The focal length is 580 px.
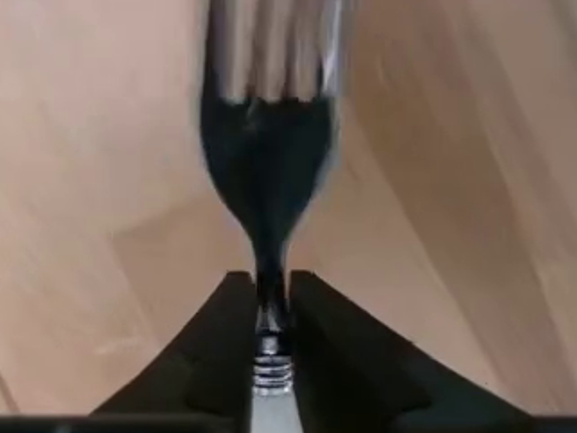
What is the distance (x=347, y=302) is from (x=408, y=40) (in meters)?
0.066

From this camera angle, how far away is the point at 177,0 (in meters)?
0.130

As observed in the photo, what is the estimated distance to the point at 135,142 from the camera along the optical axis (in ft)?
0.452

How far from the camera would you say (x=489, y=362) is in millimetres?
148

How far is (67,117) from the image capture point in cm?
13.7

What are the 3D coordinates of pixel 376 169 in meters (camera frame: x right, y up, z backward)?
(0.020, 0.011, -0.138)

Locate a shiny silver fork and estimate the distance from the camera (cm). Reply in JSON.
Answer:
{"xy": [268, 153], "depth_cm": 11.1}

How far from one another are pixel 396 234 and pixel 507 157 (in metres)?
0.030

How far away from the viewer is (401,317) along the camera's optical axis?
14.6 centimetres

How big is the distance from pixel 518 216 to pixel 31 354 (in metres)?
0.127

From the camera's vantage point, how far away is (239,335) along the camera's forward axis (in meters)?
0.079

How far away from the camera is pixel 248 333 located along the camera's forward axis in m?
0.083

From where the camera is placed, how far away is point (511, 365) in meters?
0.148

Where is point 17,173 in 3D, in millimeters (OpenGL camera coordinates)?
(-69, 11, -141)

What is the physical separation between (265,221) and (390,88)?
48 mm
